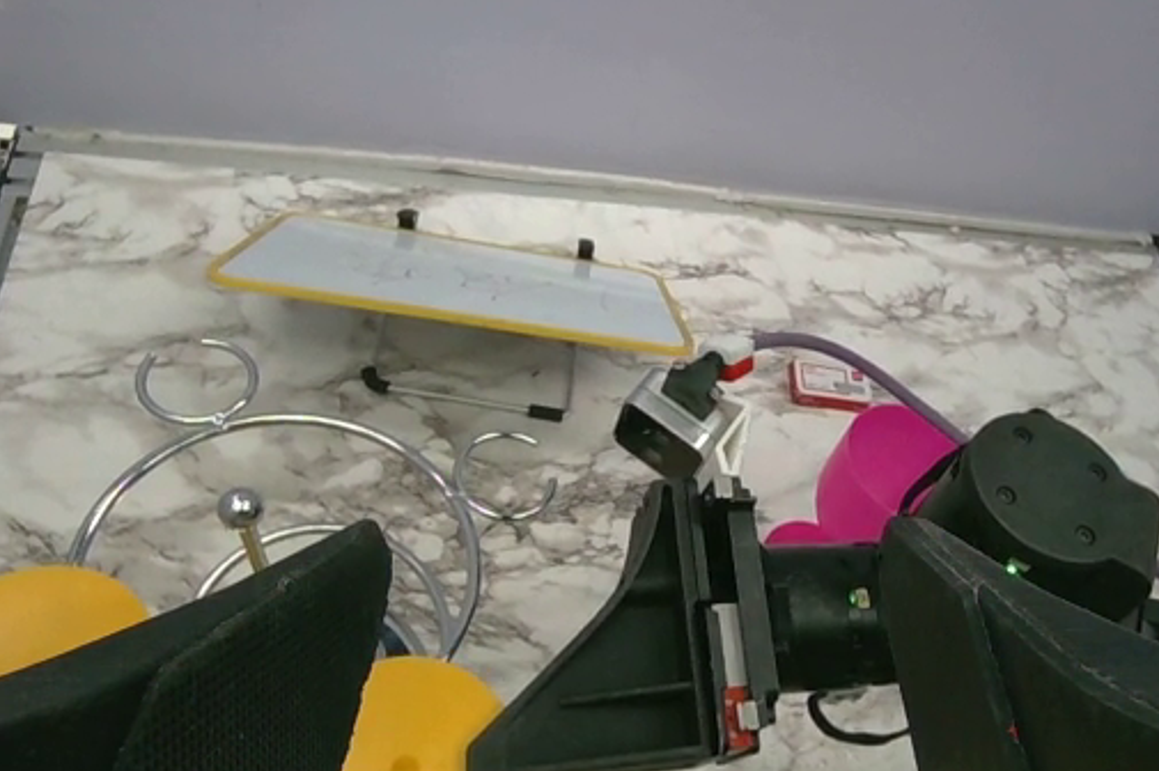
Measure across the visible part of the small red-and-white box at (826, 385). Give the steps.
True size ~ 7.4 cm
Edge pixels: (790, 380), (872, 392)
Apparent size = sqrt((872 - 790)**2 + (392 - 380)**2) = 83 px
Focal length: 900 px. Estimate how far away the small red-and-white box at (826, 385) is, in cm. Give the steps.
Distance from the camera = focal length * true size / apparent size = 900 * 7.4 / 83 = 80.2 cm
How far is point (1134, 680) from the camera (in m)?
0.080
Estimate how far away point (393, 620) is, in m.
0.570
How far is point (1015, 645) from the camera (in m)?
0.093
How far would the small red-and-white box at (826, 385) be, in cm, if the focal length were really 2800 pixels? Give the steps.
Distance from the camera = focal length * true size / apparent size = 2800 * 7.4 / 83 = 249.6 cm
